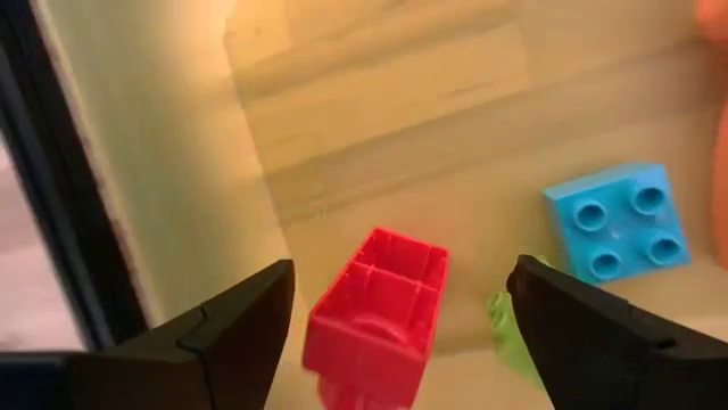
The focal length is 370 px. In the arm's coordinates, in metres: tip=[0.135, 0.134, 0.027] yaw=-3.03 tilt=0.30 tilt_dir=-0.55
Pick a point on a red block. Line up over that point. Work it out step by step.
Red block: pixel (374, 313)
Going straight down, the gripper lands at: (413, 246)
Offset right in the picture ≈ -0.007 m
Offset up in the picture ≈ -0.012 m
Picture right, in the arm's axes = (cos(yaw), sin(yaw)) = (cos(-3.03), sin(-3.03)) = (-0.994, -0.111)
Picture up, in the arm's axes = (-sin(yaw), cos(yaw)) = (0.111, -0.994)
Move = offset right × picture right + offset up × picture up = -0.007 × (-0.994, -0.111) + (-0.012) × (0.111, -0.994) = (0.006, 0.013) m
Target = tip + move = (0.135, 0.134) + (0.006, 0.013) = (0.141, 0.147) m
Distance to move = √(0.006² + 0.013²) = 0.014 m
Lined up already (within 0.02 m)? 0.014 < 0.02, so yes
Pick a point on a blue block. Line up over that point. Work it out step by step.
Blue block: pixel (620, 222)
Going straight down, the gripper lands at: (413, 246)
Offset right in the picture ≈ 0.065 m
Offset up in the picture ≈ 0.014 m
Picture right, in the arm's axes = (cos(yaw), sin(yaw)) = (cos(-3.03), sin(-3.03)) = (-0.994, -0.111)
Picture up, in the arm's axes = (-sin(yaw), cos(yaw)) = (0.111, -0.994)
Move = offset right × picture right + offset up × picture up = 0.065 × (-0.994, -0.111) + 0.014 × (0.111, -0.994) = (-0.063, -0.021) m
Target = tip + move = (0.135, 0.134) + (-0.063, -0.021) = (0.072, 0.113) m
Distance to move = √((-0.063)² + (-0.021)²) = 0.066 m
Lined up already (within 0.02 m)? 0.066 ≥ 0.02, so no
